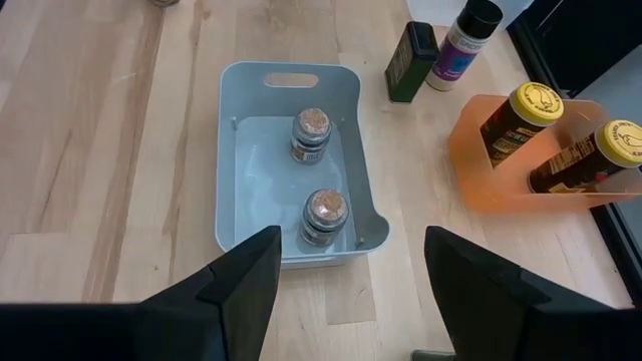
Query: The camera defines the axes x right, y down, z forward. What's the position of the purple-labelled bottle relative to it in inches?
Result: (6.9, -7.1, 14.2)
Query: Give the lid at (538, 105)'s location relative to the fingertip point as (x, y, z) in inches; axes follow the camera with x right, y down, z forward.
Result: (7.8, -3.6, 7.9)
